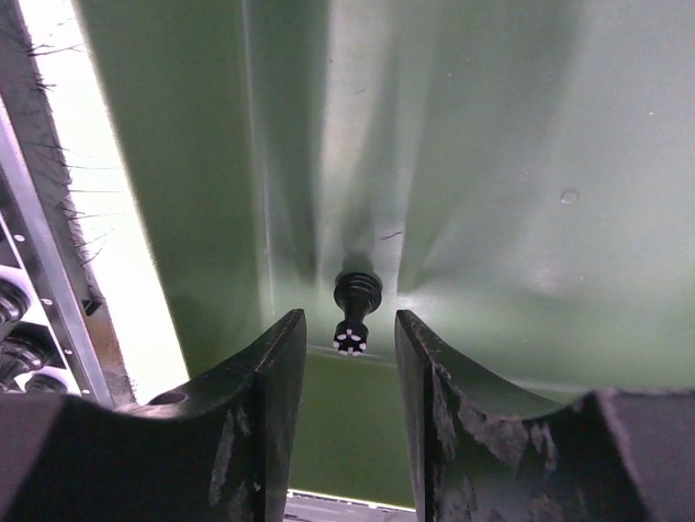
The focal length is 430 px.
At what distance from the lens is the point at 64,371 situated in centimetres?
19.9

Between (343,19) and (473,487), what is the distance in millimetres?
103

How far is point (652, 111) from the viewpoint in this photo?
0.11 metres

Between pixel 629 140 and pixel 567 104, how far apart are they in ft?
0.07

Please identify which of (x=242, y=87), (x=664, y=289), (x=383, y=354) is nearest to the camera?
(x=242, y=87)

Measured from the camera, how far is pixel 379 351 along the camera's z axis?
0.18m

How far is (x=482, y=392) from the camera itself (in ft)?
0.26

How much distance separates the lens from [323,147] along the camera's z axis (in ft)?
0.42

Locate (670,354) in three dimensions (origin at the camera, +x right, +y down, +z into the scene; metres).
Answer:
(0.122, 0.035, 0.159)

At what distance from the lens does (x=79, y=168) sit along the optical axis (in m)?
0.14

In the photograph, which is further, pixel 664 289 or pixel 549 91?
pixel 664 289

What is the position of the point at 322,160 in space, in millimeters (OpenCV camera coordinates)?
(-8, -30, 130)

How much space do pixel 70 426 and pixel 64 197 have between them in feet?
0.47

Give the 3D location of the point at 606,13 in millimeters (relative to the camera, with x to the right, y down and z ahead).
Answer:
(59, -56, 97)

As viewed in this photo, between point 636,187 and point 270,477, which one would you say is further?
point 636,187

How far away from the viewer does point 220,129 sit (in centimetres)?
10.7

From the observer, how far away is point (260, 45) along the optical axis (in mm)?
111

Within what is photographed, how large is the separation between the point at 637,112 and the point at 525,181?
3.1 cm

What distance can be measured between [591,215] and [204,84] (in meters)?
0.11

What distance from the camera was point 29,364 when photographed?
0.18 meters

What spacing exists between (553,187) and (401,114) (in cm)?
5.0

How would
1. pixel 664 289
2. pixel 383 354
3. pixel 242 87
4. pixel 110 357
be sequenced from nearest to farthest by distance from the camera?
pixel 242 87
pixel 664 289
pixel 383 354
pixel 110 357

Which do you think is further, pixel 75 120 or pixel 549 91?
pixel 75 120
